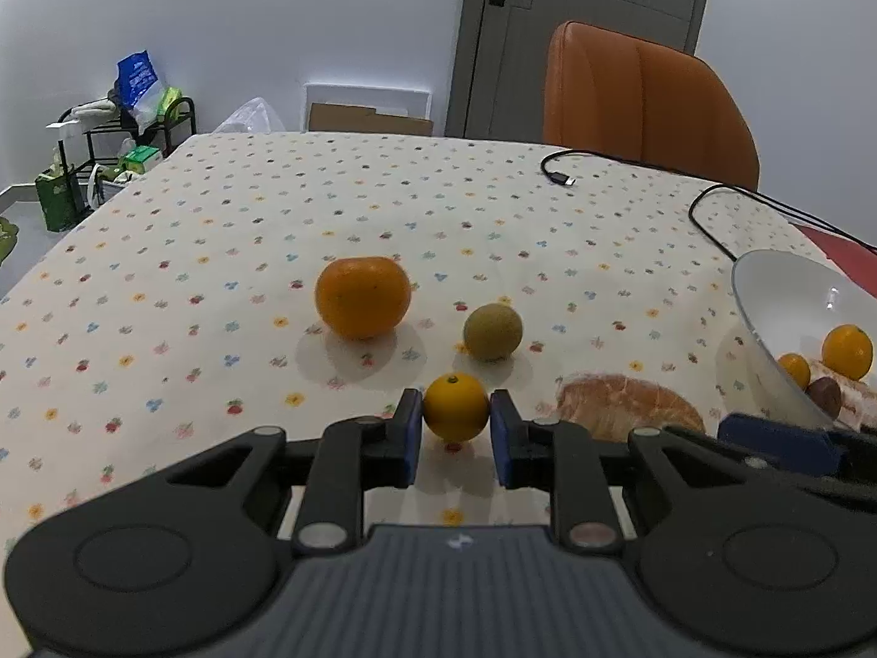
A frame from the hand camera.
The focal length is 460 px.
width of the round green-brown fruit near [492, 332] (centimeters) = 2.9
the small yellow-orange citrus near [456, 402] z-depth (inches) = 5.9
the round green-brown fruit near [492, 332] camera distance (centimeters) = 20.5
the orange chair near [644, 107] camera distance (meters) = 0.647
